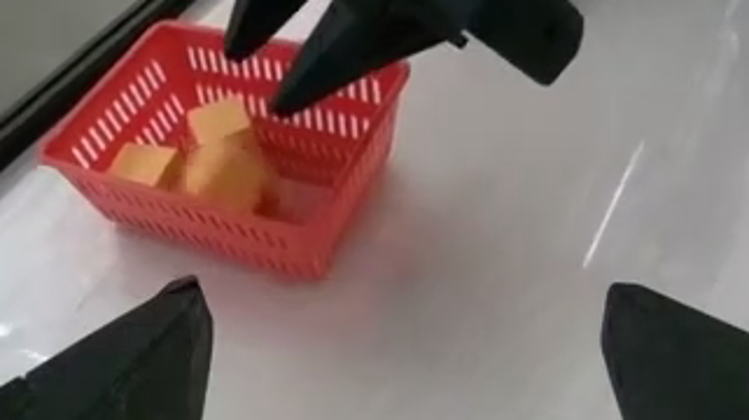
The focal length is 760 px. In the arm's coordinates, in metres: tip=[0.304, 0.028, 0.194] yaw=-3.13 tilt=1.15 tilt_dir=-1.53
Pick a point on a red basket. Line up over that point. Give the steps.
Red basket: pixel (327, 143)
Going straight down, the gripper lands: below the image
Error right in the image ≈ -0.033 m
Error up in the image ≈ 0.233 m
Image right, in the arm's axes = (cos(yaw), sin(yaw)) = (cos(-3.13), sin(-3.13)) = (-1.000, -0.012)
Image up, in the arm's axes = (-sin(yaw), cos(yaw)) = (0.012, -1.000)
Move = error right × image right + error up × image up = -0.033 × (-1.000, -0.012) + 0.233 × (0.012, -1.000) = (0.036, -0.233) m
Target = tip + move = (0.304, 0.028) + (0.036, -0.233) = (0.340, -0.205) m
Length of the move = √(0.036² + (-0.233)²) = 0.236 m
Lined up before the move (within 0.02 m)? 0.236 ≥ 0.02, so no
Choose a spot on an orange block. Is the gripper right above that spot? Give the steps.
Orange block: pixel (145, 164)
Going straight down, the gripper lands: below the image
Error right in the image ≈ -0.122 m
Error up in the image ≈ 0.210 m
Image right, in the arm's axes = (cos(yaw), sin(yaw)) = (cos(-3.13), sin(-3.13)) = (-1.000, -0.012)
Image up, in the arm's axes = (-sin(yaw), cos(yaw)) = (0.012, -1.000)
Move = error right × image right + error up × image up = -0.122 × (-1.000, -0.012) + 0.210 × (0.012, -1.000) = (0.125, -0.209) m
Target = tip + move = (0.304, 0.028) + (0.125, -0.209) = (0.429, -0.181) m
Length of the move = √(0.125² + (-0.209)²) = 0.244 m
Lined up (within 0.02 m)? 0.244 ≥ 0.02, so no
